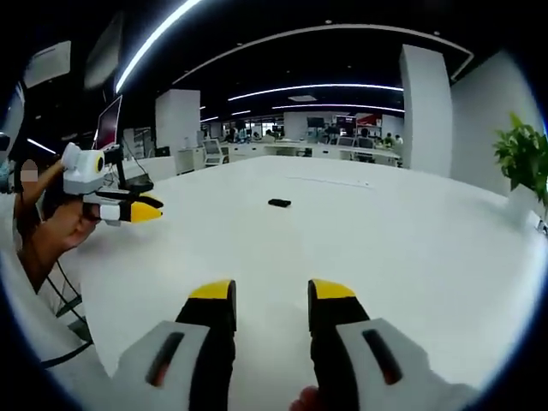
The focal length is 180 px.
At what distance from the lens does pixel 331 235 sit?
0.772 feet

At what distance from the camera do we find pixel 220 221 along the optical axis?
284mm

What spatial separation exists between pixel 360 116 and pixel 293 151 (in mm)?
3131

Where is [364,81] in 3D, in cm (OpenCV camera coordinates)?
(205.6, -281.6, 299.0)

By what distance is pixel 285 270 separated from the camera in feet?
0.584

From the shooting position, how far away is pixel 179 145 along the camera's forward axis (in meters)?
4.102

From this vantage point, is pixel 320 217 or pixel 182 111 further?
pixel 182 111

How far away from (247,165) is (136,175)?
1.622m

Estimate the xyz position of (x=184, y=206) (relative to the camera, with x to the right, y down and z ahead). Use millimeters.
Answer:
(-188, 2, 349)

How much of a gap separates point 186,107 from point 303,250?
5.244m

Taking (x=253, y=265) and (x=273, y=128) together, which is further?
(x=273, y=128)

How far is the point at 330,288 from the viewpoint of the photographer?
92 mm

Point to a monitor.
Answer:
[111,128]

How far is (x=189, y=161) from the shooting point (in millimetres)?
4044

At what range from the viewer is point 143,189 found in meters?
0.469

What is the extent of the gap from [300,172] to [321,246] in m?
0.446

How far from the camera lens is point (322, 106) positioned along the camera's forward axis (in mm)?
4817

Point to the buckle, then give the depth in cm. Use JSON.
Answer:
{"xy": [278, 203], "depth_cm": 33.7}

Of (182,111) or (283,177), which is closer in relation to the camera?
(283,177)
